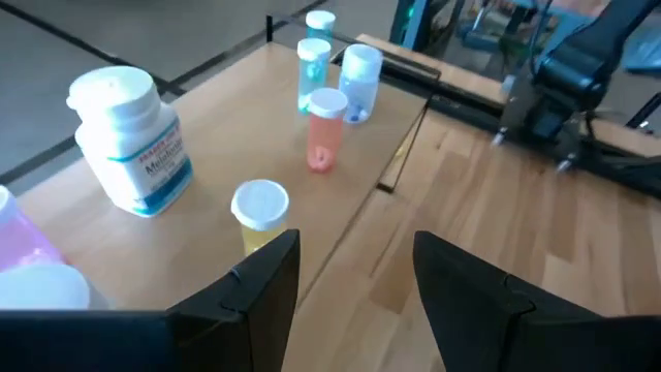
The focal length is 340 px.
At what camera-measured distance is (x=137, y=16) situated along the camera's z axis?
2.346 meters

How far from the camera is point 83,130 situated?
0.175m

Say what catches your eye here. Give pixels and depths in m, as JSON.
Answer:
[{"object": "white bottle", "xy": [130, 140], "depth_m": 0.176}, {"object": "yellow bottle", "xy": [261, 211], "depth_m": 0.160}]

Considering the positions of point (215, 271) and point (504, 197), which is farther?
point (504, 197)

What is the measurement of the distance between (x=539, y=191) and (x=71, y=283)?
54.9 centimetres

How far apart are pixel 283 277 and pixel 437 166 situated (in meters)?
0.460

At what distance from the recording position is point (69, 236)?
20.5 cm

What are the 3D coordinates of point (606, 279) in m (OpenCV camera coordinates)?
(0.333, 0.110, 0.402)

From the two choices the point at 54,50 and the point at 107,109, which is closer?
the point at 107,109

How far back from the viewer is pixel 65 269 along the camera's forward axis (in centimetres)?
10.7

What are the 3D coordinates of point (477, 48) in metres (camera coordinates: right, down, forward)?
(0.996, -0.968, 2.283)

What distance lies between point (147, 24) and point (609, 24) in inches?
104.23

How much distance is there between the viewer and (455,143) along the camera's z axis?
0.546m

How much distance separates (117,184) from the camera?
0.639 feet

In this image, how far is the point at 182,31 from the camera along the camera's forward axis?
2.281m

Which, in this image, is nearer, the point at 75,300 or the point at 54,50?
the point at 75,300

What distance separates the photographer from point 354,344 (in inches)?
12.72

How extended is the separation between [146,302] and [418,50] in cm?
185.3
